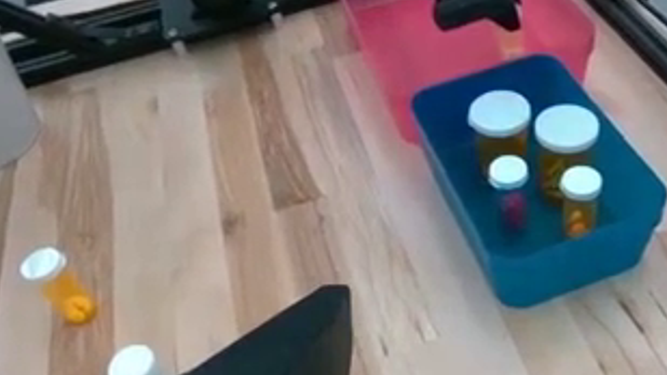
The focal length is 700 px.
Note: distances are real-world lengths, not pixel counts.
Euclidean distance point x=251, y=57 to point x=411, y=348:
41 centimeters
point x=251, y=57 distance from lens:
77 centimeters
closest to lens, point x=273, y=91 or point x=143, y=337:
Point x=143, y=337
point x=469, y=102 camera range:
59 centimeters
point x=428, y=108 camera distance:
59 centimeters
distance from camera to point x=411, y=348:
47 centimeters
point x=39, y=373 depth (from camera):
53 centimeters
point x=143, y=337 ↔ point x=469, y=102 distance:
32 centimeters
